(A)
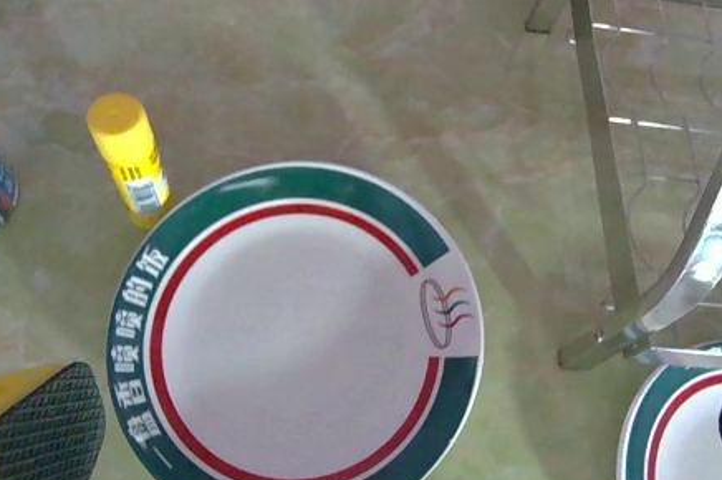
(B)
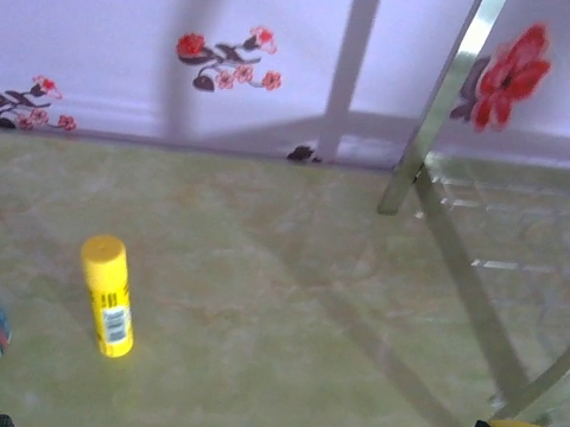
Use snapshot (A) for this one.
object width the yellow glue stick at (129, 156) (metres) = 0.025
